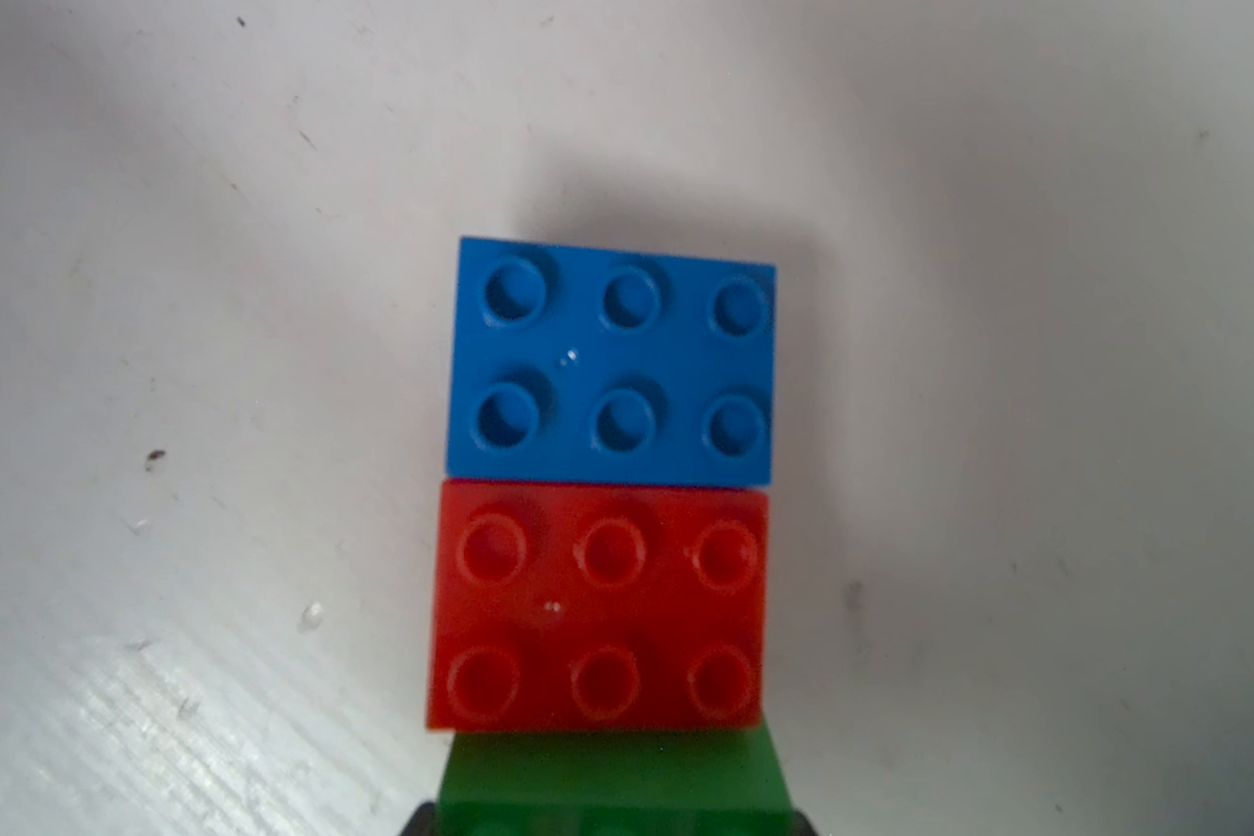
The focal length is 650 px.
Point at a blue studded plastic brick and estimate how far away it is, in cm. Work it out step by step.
Location: (612, 381)
Opposite edges: (453, 357), (771, 372)
Size in the image = sqrt((771 - 453)**2 + (372 - 357)**2) = 318 px
True size ~ 4.1 cm
Distance = focal length * true size / size in the image = 650 * 4.1 / 318 = 8.4 cm
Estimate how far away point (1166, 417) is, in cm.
14.3
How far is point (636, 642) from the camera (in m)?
0.080
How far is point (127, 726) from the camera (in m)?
0.113
